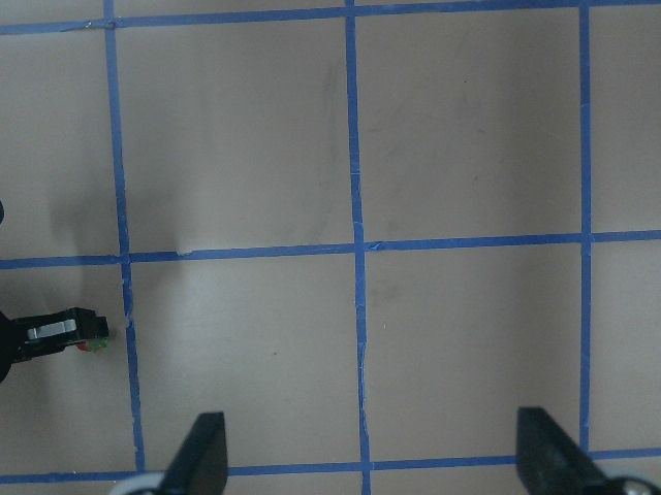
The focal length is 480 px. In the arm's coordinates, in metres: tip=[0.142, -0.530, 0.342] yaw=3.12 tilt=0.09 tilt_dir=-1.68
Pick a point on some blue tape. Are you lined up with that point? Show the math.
Blue tape: pixel (584, 348)
Going straight down, the gripper lands at: (345, 297)
Offset right in the picture ~ 0.254 m
Offset up in the picture ~ -0.060 m
Picture right, in the arm's axes = (cos(yaw), sin(yaw)) = (cos(3.12), sin(3.12)) = (-1.000, 0.022)
Picture up, in the arm's axes = (-sin(yaw), cos(yaw)) = (-0.022, -1.000)
Move = offset right * picture right + offset up * picture up = 0.254 * (-1.000, 0.022) + (-0.060) * (-0.022, -1.000) = (-0.253, 0.066) m
Goal = tip + move = (0.142, -0.530) + (-0.253, 0.066) = (-0.111, -0.464) m
Distance to move = sqrt((-0.253)**2 + 0.066**2) = 0.261 m
Lined up (within 0.02 m)? 0.261 >= 0.02, so no
